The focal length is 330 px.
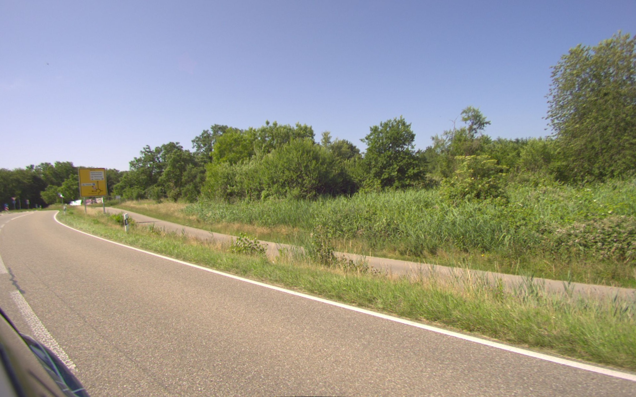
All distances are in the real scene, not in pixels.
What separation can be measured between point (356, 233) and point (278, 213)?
6834 millimetres

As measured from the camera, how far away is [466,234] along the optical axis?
13398 mm

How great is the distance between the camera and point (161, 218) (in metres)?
38.4

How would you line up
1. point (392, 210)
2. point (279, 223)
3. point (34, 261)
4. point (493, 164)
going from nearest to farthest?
point (34, 261) → point (493, 164) → point (392, 210) → point (279, 223)

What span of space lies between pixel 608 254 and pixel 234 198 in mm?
27337

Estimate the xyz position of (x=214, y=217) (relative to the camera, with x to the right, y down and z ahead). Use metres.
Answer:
(-8.54, 1.68, 28.59)

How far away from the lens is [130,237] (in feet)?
38.0

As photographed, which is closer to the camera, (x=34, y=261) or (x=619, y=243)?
(x=34, y=261)

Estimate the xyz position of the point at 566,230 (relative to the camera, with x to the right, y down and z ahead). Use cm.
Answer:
(907, 116, 1182)

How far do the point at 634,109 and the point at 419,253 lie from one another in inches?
1015

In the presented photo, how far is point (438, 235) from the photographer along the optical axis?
14.2 meters

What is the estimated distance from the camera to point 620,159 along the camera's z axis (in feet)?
91.7

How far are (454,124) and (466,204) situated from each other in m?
19.3

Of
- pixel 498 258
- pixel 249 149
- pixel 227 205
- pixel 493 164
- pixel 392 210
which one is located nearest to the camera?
pixel 498 258

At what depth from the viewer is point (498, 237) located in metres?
12.6

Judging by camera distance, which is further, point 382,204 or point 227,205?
point 227,205

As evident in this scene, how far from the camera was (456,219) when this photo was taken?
14196 millimetres

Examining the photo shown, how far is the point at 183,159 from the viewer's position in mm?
79539

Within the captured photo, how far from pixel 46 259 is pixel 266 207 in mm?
16422

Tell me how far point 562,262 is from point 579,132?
24675 mm

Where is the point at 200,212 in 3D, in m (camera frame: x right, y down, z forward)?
(-10.41, 1.38, 30.63)

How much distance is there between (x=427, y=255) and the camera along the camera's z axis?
13817mm

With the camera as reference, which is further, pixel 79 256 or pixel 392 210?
pixel 392 210
